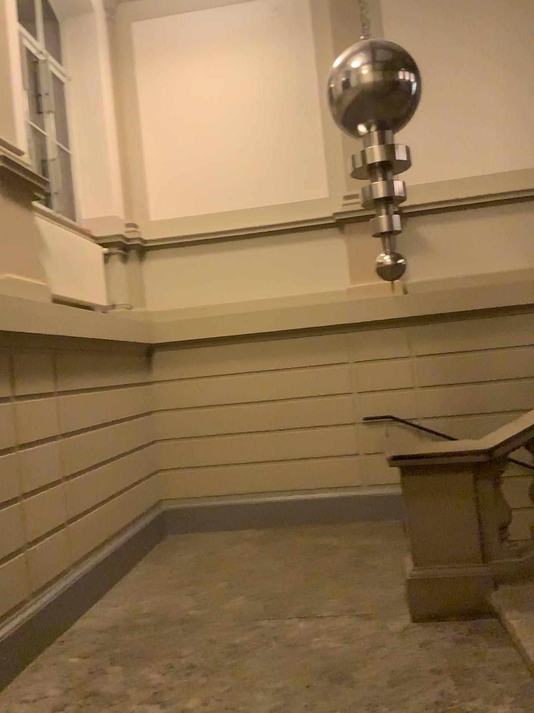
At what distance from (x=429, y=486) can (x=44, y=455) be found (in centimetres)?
250

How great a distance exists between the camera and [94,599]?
4.70 metres

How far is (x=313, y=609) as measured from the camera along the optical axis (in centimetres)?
420

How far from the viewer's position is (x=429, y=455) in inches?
159

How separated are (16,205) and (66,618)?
2771 millimetres

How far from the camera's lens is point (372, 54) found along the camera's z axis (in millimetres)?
3915

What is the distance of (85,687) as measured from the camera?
345 centimetres

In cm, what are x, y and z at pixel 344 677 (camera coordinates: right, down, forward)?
(38, 157, 331)

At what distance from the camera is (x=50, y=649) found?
3.96 metres

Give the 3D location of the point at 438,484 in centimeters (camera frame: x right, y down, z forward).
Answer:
(102, 75, 400)

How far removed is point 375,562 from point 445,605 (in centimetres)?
105

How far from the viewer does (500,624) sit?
11.8 ft

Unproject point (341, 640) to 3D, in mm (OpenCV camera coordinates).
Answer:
(410, 1561, 3730)

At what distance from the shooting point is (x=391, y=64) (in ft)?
12.9

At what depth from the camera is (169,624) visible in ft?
13.7
